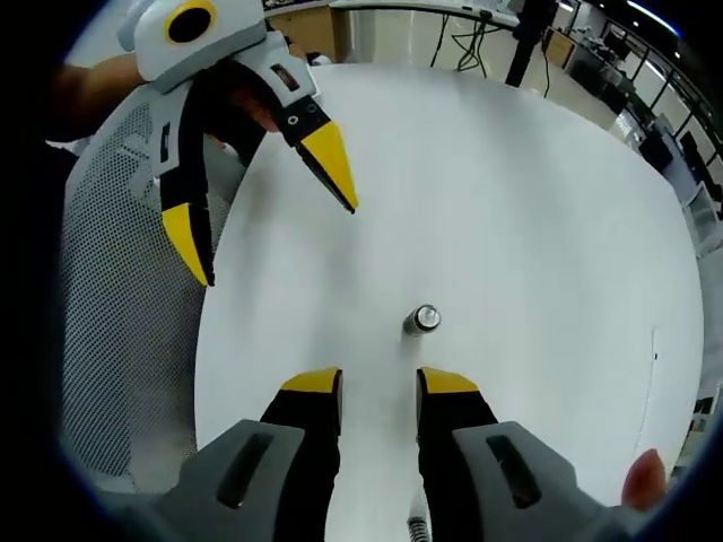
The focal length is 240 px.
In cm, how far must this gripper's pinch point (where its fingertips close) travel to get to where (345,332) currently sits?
5.3

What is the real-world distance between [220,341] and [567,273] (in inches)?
12.96

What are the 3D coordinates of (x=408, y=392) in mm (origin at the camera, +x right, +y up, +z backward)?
(27, -90, -155)

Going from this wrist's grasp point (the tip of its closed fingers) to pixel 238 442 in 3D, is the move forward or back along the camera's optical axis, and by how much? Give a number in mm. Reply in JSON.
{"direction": "back", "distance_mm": 78}

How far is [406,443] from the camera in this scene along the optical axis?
141 mm

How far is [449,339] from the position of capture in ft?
0.547

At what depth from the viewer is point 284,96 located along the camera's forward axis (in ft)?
0.318

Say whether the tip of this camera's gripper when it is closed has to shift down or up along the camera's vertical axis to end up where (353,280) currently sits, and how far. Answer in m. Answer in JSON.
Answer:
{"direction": "up", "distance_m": 0.052}

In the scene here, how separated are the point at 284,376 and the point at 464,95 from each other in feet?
1.371

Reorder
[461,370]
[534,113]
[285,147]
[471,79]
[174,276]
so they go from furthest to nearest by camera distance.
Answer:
[471,79] → [534,113] → [285,147] → [174,276] → [461,370]

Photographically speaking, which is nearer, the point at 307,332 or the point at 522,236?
the point at 307,332

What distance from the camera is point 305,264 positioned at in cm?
19.0

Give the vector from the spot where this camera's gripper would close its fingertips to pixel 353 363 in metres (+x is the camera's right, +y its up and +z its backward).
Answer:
(-0.017, -0.007, -0.038)

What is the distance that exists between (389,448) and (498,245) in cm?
19.0

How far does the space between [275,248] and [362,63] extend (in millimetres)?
375

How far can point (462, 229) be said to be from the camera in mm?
197

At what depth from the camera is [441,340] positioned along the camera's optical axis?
6.56 inches

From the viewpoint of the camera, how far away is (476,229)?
0.645ft

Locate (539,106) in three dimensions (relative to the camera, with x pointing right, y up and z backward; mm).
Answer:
(307, 293, -279)

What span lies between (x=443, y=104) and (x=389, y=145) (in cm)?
12.5

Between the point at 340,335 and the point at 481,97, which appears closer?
the point at 340,335

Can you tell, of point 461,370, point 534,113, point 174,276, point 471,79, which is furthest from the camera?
point 471,79

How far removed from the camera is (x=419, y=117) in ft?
0.820

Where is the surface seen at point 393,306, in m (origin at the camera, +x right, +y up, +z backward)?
(0.017, -0.029, -0.177)

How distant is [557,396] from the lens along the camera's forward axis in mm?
142

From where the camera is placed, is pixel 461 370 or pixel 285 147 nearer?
pixel 461 370

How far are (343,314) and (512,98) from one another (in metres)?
0.430
